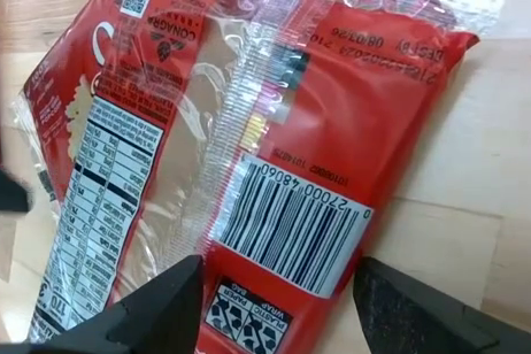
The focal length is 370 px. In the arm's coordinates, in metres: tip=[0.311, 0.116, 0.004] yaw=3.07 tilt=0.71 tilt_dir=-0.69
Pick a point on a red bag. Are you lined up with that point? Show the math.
Red bag: at (302, 195)
Where the gripper would land if lowered straight down: (279, 271)
Error right in the image ≈ 0.013 m
Error up in the image ≈ 0.021 m
Image right, in the arm's axes = (cos(yaw), sin(yaw)) = (cos(3.07), sin(3.07)) = (-0.997, 0.072)
Image up, in the arm's axes = (-sin(yaw), cos(yaw)) = (-0.072, -0.997)
Move = error right * image right + error up * image up = 0.013 * (-0.997, 0.072) + 0.021 * (-0.072, -0.997) = (-0.014, -0.020) m
Target = tip + move = (0.311, 0.116) + (-0.014, -0.020) = (0.297, 0.096) m
Length of the move = sqrt((-0.014)^2 + (-0.020)^2) = 0.024 m
Lined up (within 0.02 m)? 0.024 >= 0.02, so no
